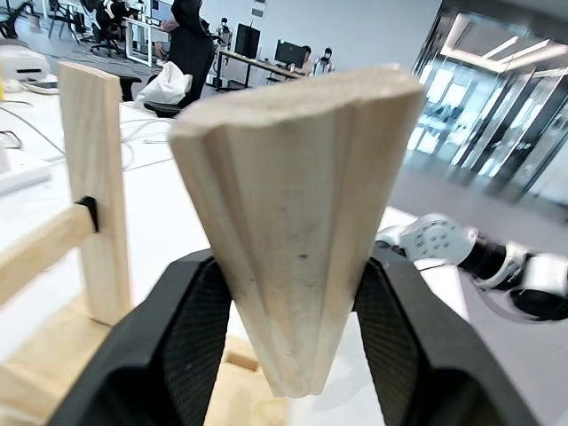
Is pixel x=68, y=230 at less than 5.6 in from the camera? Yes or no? no
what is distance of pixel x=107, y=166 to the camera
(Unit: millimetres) The camera is 205 mm from pixel x=107, y=166.
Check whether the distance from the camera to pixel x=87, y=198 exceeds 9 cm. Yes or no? yes
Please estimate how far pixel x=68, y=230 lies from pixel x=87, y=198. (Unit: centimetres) I get 3.0 cm.
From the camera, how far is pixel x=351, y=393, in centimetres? It's about 29.3 cm away.
